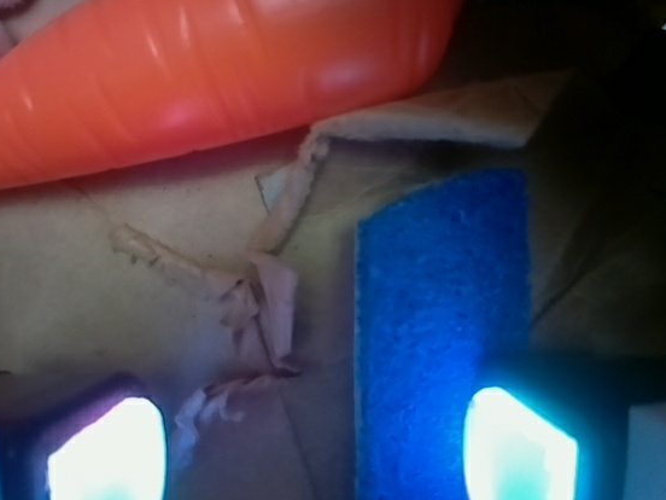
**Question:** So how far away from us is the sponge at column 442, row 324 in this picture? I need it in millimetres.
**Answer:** Around 65 mm.

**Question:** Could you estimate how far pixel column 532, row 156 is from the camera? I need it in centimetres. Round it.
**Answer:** That's 7 cm.

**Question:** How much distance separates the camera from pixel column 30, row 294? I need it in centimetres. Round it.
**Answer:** It's roughly 7 cm from the lens.

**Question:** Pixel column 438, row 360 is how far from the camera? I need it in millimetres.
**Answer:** About 66 mm.

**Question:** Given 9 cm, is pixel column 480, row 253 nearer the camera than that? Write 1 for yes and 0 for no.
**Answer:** 1

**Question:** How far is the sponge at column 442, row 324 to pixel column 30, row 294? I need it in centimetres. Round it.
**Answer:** My estimate is 8 cm.

